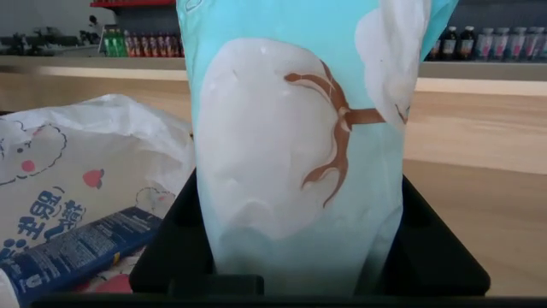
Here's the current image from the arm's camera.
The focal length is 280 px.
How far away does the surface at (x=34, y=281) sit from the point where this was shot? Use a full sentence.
Along the camera's viewing axis, the surface at (x=34, y=281) is 26.4 cm out.
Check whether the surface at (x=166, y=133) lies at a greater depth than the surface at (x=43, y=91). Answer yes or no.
No
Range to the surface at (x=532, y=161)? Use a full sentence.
From the look of it, the surface at (x=532, y=161) is 46.3 cm from the camera.
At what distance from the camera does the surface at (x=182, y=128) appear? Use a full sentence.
In this image, the depth of the surface at (x=182, y=128) is roughly 29.1 cm.
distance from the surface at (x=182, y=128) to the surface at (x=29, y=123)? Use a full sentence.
Between the surface at (x=182, y=128) and the surface at (x=29, y=123), the distance is 17.1 cm.
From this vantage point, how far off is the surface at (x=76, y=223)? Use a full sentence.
The camera's distance to the surface at (x=76, y=223) comes out to 36.4 cm.
